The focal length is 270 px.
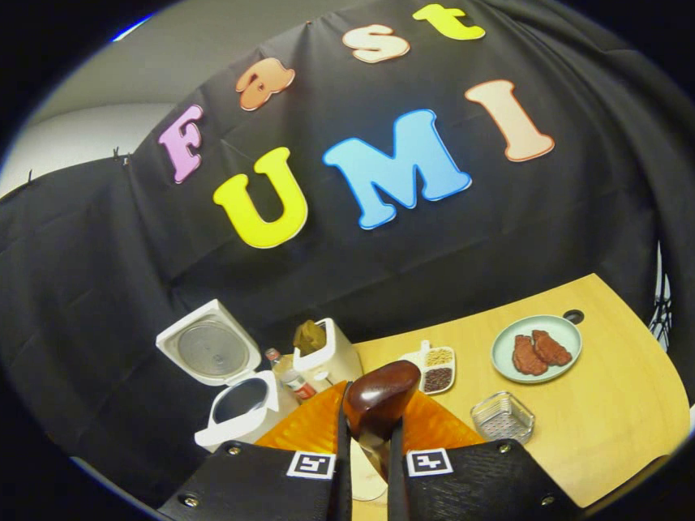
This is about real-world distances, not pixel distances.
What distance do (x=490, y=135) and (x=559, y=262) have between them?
0.476 meters

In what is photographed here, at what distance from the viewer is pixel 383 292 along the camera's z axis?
799 millimetres

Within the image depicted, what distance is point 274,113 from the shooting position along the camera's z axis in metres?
0.680

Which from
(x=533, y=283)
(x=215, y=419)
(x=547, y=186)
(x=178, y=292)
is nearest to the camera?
(x=215, y=419)

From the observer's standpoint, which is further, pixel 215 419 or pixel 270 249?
pixel 270 249

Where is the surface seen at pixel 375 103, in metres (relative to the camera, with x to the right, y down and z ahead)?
(0.067, -0.507, 0.610)

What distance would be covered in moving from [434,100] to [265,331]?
1059mm

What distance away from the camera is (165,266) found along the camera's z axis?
3.176ft

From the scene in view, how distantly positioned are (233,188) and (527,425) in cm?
102.6

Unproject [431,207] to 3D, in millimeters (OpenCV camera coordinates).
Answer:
(226, -168, 676)

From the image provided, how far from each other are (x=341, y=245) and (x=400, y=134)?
0.408m

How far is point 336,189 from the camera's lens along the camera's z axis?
0.725m

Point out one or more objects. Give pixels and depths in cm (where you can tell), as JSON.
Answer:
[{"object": "wooden spoon", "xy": [379, 396], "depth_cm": 7.7}, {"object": "small bottle", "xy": [289, 373], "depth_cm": 59.5}, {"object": "white toaster", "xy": [332, 349], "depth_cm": 58.0}, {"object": "square wire chopstick holder", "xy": [502, 416]}, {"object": "cooker", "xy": [240, 402], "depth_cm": 56.7}]

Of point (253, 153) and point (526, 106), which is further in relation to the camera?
point (253, 153)

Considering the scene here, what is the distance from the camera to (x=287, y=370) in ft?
1.958

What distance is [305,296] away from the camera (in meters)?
0.862

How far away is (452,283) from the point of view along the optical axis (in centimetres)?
72.9

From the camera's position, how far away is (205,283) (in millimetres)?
934
